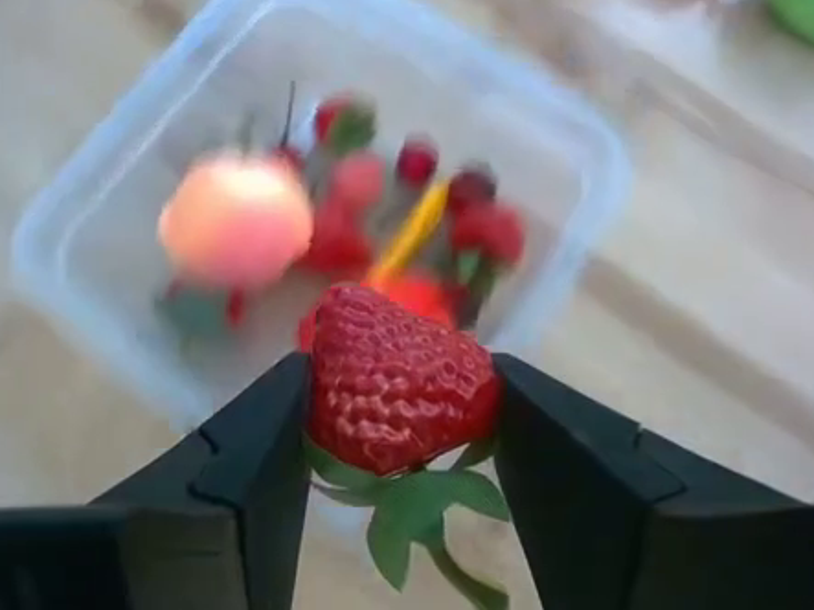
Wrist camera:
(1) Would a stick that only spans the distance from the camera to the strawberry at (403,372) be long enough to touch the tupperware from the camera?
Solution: no
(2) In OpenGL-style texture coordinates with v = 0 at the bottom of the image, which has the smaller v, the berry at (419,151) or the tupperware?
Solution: the berry
